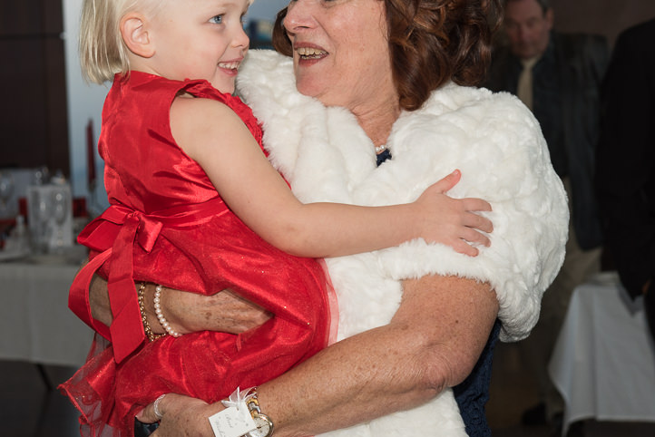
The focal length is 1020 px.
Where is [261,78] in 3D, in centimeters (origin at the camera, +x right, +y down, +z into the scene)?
(-11, -24, 170)

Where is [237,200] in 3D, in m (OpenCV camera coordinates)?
(-0.13, -0.03, 1.46)

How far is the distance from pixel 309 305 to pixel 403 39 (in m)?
0.47

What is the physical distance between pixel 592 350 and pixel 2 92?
5.86m

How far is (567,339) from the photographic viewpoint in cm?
429

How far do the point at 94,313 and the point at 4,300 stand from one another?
2.63 meters

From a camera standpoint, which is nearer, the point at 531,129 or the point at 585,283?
the point at 531,129

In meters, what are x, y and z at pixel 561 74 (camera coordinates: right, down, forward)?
(1.17, -0.72, 5.15)

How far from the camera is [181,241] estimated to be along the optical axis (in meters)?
1.53

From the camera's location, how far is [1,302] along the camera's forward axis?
418cm

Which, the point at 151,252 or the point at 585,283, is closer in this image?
the point at 151,252

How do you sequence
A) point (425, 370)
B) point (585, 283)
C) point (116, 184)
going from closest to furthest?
point (425, 370), point (116, 184), point (585, 283)

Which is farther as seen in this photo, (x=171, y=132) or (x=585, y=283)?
(x=585, y=283)

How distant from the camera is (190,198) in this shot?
1.50 m

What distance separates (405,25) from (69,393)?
2.68ft

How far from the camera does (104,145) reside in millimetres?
1620

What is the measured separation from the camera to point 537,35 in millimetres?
5179

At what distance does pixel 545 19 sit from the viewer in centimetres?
518

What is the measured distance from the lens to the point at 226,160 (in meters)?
1.46

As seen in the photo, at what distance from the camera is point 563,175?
509 centimetres

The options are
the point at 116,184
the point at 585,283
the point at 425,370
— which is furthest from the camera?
the point at 585,283

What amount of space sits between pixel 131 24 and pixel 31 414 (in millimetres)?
4118

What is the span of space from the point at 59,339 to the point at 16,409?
1525mm
